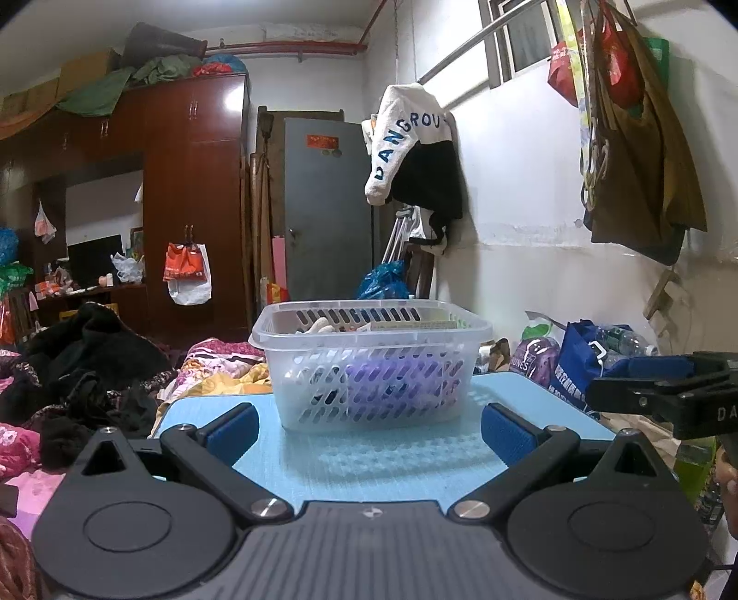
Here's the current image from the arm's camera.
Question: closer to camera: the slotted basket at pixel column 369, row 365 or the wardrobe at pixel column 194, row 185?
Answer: The closer one is the slotted basket.

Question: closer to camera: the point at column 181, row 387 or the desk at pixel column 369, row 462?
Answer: The closer one is the desk at pixel column 369, row 462.

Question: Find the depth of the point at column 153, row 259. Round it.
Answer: It's roughly 218 centimeters from the lens.

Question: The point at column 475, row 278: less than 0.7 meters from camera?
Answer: No.

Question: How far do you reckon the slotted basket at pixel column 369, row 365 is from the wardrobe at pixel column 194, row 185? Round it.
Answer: 244 centimeters

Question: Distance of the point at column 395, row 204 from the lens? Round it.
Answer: 259 centimeters from the camera.

